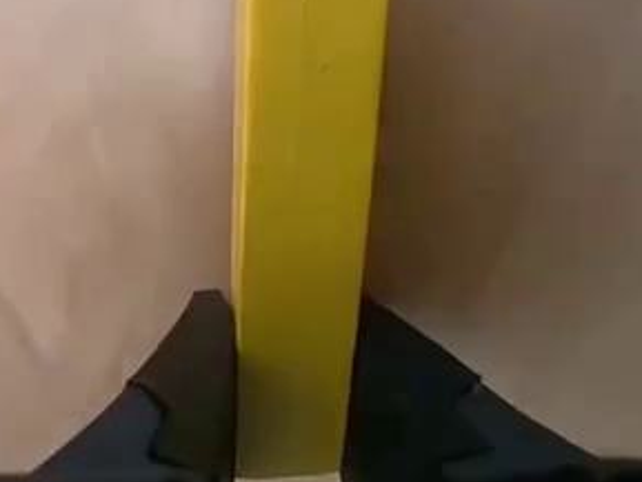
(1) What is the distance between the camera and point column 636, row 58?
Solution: 104 mm.
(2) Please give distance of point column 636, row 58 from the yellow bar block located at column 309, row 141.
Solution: 52 mm.
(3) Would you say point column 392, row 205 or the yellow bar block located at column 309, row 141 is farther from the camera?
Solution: Point column 392, row 205.
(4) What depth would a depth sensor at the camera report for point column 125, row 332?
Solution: 121 mm.
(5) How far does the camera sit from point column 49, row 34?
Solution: 103 mm.
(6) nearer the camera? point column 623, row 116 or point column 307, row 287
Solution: Point column 307, row 287.
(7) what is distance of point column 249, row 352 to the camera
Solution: 87 mm.
